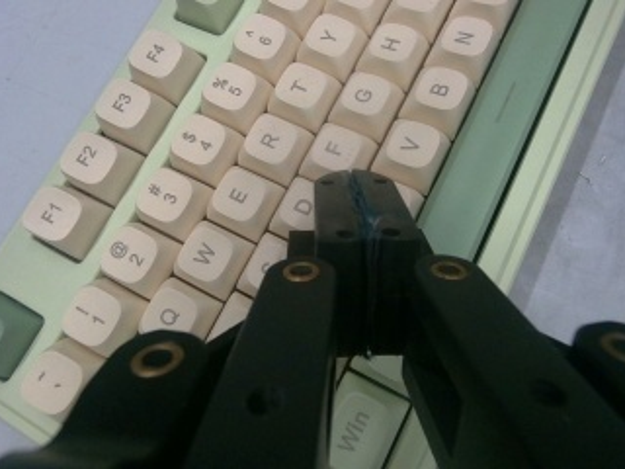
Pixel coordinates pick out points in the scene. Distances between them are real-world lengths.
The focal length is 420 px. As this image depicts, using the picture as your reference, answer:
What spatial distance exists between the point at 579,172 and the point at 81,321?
15.5cm

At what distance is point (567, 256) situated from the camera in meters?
0.13

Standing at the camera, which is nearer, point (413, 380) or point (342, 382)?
point (413, 380)

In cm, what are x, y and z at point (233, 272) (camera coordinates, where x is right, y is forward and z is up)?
(-2.2, 11.7, -1.0)

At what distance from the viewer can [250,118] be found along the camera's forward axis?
5.02 inches

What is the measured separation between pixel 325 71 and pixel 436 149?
43 mm

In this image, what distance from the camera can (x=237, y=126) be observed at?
127 mm

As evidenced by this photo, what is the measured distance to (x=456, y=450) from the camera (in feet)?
0.21

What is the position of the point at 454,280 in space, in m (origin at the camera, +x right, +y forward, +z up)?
(0.025, 0.073, -0.008)

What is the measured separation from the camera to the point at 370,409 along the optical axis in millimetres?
100

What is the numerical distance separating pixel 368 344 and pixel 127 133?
0.09 metres

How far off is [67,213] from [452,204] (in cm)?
10.8

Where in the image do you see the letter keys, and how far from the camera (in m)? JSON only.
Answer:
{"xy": [305, 147], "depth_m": 0.125}

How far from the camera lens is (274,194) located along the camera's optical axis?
12.1cm

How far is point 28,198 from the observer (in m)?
0.17

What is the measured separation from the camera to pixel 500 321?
0.209 ft

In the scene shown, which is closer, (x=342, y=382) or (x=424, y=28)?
(x=342, y=382)

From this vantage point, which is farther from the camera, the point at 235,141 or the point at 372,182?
the point at 235,141
